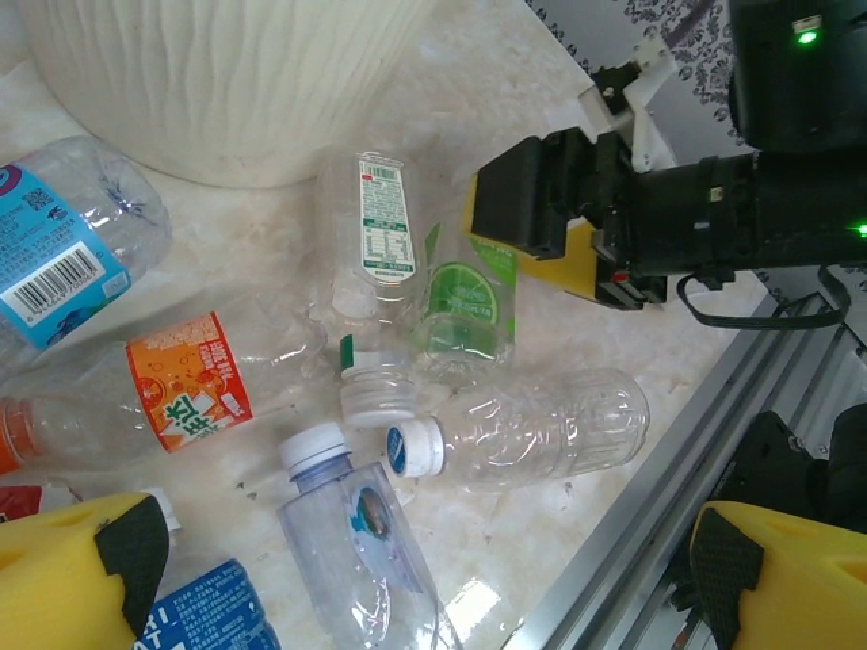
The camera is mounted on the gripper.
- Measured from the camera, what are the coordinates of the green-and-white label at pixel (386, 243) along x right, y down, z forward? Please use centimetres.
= -2.1, -4.8, 29.8
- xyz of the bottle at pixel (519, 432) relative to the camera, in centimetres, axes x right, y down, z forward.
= 5.1, 5.6, 28.8
